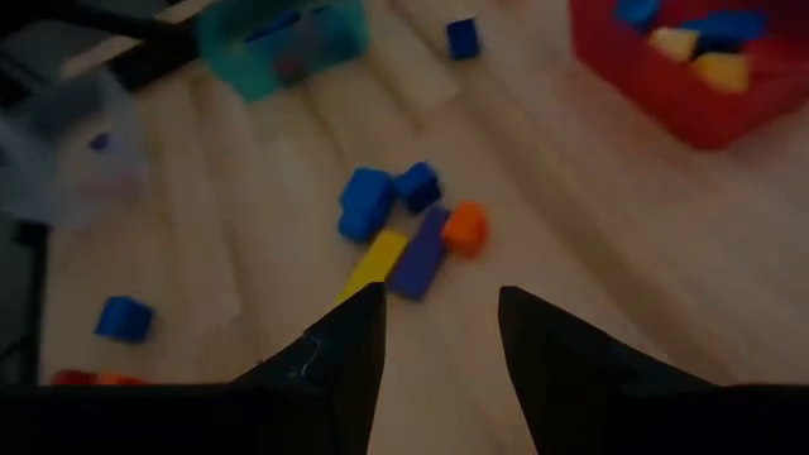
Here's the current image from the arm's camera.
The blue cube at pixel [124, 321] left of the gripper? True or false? True
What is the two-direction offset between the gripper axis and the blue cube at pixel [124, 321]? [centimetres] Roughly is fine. Left 24 centimetres / down 13 centimetres
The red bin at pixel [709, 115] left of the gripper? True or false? False
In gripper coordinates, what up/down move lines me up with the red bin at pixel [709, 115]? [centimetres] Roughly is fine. Up 3 centimetres
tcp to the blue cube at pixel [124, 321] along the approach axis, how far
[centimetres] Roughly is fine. Around 19 centimetres
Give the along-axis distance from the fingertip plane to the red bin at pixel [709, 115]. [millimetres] Around 194 millimetres
